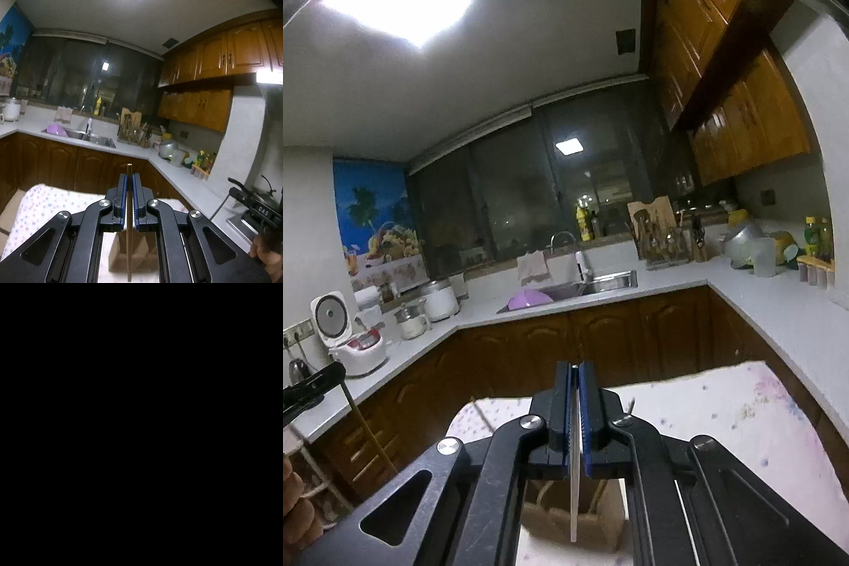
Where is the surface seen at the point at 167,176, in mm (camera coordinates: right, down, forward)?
(209, 270, 1012)

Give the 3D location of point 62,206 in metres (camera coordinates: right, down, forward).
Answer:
(-0.308, 0.262, 0.425)

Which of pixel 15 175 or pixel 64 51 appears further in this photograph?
pixel 64 51

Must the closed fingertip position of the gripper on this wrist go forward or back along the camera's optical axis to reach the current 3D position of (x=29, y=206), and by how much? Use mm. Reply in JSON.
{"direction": "forward", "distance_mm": 199}

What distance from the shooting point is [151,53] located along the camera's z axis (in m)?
1.809

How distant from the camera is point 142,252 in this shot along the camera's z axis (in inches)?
9.78

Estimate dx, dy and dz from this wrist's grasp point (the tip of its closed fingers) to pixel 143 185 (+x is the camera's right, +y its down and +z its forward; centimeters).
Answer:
(4.5, 42.0, 123.1)

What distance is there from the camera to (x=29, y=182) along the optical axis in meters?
1.041

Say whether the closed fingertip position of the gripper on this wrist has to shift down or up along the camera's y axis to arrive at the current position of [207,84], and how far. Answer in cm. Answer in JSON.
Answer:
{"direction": "up", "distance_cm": 58.3}

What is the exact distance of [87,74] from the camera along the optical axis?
5.403ft

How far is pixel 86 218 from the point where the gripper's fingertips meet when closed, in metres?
0.072

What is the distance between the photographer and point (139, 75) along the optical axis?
189.4cm

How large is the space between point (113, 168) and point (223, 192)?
3.405 ft

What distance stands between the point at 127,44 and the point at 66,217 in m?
2.220

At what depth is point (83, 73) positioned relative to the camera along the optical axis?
1624 millimetres

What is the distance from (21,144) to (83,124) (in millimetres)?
849

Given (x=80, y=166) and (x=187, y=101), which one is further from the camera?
(x=187, y=101)

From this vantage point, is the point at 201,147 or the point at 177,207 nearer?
the point at 177,207

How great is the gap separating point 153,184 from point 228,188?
0.669 metres

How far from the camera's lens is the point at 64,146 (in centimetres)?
111.1

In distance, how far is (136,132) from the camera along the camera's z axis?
67.49 inches

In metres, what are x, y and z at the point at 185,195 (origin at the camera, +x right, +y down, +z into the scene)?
(0.286, 0.338, 0.771)

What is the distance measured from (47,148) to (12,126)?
1.595 ft

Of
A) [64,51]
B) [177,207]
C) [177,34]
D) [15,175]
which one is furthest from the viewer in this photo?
[64,51]

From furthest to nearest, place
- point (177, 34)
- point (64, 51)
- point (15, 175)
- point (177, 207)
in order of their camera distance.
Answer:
point (64, 51) → point (177, 34) → point (15, 175) → point (177, 207)

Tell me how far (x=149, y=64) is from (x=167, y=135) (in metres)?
1.148

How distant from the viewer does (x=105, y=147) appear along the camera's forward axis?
4.231 ft
